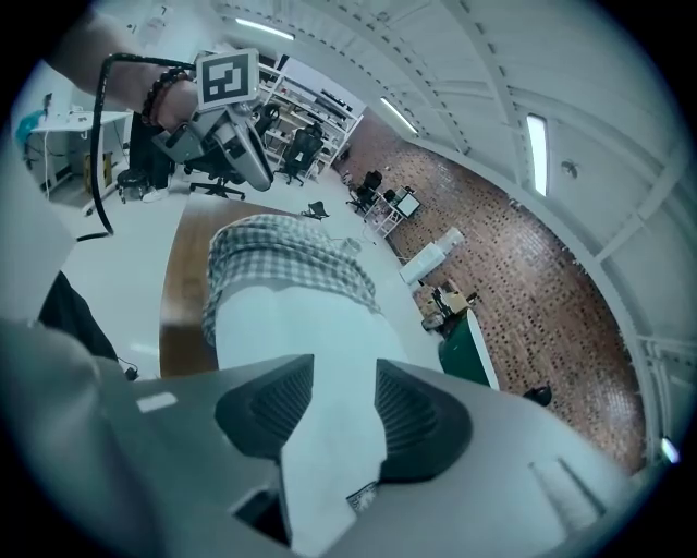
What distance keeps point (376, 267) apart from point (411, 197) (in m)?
1.81

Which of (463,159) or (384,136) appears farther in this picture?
(384,136)

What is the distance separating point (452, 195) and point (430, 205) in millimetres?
483

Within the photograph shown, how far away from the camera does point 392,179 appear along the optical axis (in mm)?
4004

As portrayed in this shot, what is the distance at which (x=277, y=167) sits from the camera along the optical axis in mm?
2929

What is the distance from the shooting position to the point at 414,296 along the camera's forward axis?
2.64m

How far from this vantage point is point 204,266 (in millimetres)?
366

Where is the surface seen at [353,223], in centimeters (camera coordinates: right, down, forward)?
(10.7, -100.8, 319.1)

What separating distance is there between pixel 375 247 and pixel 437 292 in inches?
53.19

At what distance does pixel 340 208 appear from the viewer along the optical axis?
10.933ft

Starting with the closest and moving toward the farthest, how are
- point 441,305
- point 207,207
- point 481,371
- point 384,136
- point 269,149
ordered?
1. point 207,207
2. point 481,371
3. point 441,305
4. point 269,149
5. point 384,136

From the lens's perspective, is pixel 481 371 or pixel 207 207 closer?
pixel 207 207

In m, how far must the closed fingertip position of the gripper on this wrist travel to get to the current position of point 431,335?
2.62

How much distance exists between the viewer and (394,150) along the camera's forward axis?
410.7 cm

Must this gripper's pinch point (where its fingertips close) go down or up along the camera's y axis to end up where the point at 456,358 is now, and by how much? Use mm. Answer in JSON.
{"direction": "down", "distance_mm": 1009}

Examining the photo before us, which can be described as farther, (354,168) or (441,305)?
(354,168)

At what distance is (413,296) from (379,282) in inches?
30.88

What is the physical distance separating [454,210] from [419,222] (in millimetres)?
743

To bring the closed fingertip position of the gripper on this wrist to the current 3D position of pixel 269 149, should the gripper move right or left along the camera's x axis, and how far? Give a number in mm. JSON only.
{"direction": "left", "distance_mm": 1842}

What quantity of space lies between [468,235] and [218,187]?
3.64m

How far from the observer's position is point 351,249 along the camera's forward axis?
6.311 feet

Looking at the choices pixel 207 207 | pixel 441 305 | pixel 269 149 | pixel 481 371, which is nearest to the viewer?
pixel 207 207

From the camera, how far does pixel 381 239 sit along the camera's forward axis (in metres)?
3.60

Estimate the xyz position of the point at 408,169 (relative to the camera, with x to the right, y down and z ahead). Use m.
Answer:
(1.535, -2.662, 3.633)

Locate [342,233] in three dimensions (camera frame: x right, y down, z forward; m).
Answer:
(-0.088, -0.665, 2.624)

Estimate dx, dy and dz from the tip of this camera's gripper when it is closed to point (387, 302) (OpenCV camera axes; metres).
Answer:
(0.511, 0.299, 1.983)

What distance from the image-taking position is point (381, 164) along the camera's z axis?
173.94 inches
